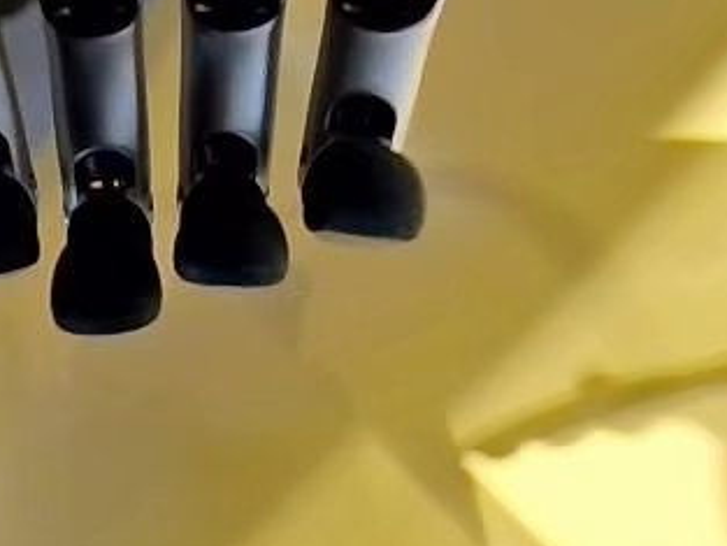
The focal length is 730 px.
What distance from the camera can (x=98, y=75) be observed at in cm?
10.9

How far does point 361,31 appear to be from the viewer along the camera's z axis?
0.359 feet

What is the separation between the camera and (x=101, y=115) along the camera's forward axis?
0.377 ft

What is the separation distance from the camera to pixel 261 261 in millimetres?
119
